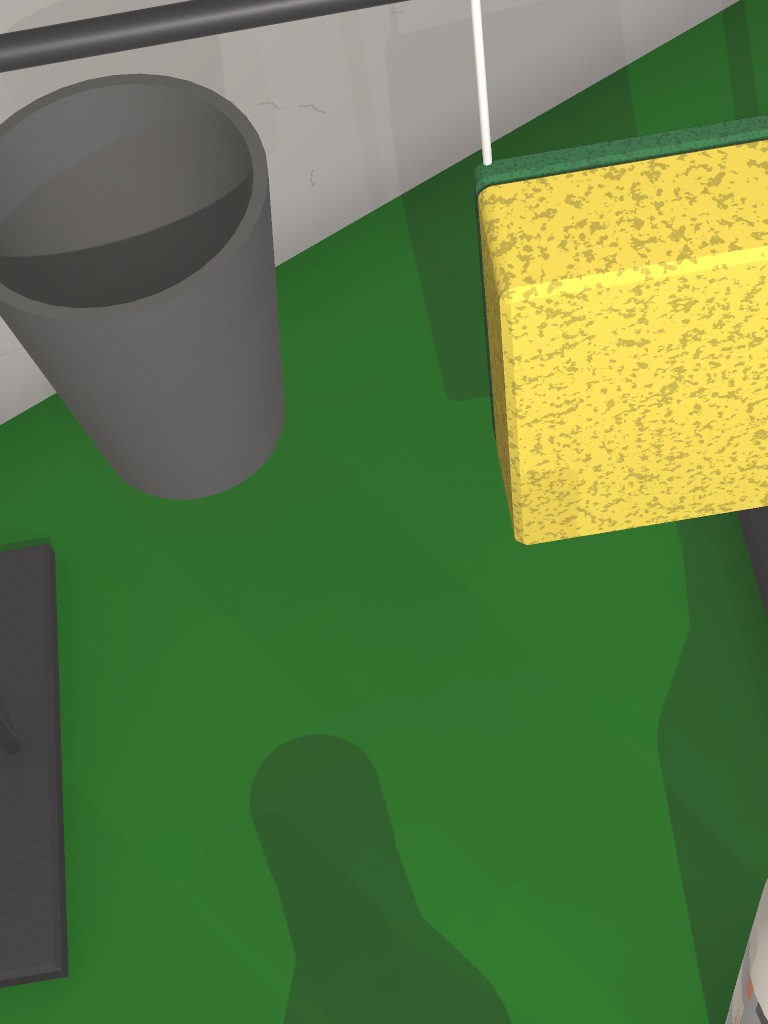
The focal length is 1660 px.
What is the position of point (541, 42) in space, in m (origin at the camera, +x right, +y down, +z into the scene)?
(0.064, -0.192, 0.677)

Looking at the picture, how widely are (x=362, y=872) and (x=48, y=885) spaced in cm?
10.3

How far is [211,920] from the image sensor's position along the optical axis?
545mm

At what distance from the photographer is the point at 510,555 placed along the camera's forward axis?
1.977 feet

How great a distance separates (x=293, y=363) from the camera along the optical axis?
65.7cm

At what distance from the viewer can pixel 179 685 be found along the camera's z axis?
0.59 metres

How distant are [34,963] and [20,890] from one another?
25 mm

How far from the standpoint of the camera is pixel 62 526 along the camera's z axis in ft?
2.07

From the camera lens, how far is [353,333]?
662 mm

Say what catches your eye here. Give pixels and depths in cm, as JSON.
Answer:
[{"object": "sponge", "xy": [628, 328], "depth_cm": 35.1}]

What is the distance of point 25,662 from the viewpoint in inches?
23.15

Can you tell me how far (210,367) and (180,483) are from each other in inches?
1.89

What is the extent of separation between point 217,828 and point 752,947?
0.22m

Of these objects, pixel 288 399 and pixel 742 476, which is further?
pixel 288 399

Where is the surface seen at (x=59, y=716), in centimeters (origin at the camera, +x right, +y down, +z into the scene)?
(-11.5, 7.2, 58.6)

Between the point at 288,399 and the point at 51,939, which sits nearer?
the point at 51,939

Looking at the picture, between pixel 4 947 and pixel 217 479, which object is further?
pixel 4 947

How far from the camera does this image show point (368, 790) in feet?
1.84
